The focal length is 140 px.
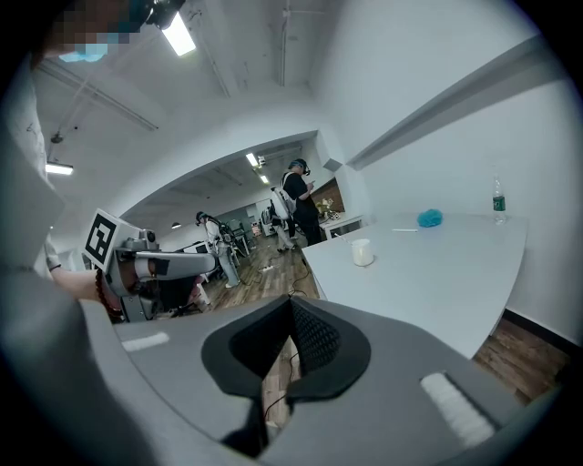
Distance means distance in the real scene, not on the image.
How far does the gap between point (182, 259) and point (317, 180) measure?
3.60m

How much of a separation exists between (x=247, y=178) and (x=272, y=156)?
75.73 inches

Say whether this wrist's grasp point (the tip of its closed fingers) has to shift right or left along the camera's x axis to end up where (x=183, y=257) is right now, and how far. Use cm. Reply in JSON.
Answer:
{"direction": "left", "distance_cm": 12.6}

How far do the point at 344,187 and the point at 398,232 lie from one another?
145.6 cm

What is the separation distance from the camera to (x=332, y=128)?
5.642ft

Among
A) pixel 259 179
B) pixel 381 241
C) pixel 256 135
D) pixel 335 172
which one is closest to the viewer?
pixel 381 241

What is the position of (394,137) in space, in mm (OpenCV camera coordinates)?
(953, -858, 958)

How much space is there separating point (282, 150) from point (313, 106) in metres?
1.95

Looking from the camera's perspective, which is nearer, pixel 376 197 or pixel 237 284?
pixel 376 197

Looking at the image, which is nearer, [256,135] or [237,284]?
[256,135]

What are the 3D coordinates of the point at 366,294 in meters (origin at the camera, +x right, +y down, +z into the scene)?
(0.219, 0.189, 0.355)

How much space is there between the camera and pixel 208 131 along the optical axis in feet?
5.62

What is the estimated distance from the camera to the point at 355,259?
53.5cm

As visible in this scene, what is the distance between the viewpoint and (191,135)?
1701 millimetres

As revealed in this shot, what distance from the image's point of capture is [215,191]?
17.007 feet

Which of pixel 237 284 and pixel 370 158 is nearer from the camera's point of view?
pixel 370 158

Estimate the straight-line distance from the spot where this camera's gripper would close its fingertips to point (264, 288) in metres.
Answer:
2.19

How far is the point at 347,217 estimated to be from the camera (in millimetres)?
1719

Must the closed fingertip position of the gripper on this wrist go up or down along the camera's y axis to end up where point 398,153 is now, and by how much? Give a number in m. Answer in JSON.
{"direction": "up", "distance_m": 0.774}

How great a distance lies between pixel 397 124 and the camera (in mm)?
752

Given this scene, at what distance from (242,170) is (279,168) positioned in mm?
1479

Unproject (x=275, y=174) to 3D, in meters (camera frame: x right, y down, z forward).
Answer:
(-0.671, -2.270, 5.331)

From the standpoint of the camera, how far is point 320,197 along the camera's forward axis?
12.801 ft

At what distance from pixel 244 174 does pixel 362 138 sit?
4.94 meters

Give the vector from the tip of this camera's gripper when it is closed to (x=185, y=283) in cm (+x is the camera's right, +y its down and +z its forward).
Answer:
(-15.0, 2.6, 5.9)

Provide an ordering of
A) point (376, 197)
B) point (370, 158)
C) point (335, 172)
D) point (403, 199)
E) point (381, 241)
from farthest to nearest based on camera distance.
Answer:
point (335, 172)
point (376, 197)
point (370, 158)
point (403, 199)
point (381, 241)

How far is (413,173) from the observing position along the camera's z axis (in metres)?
0.93
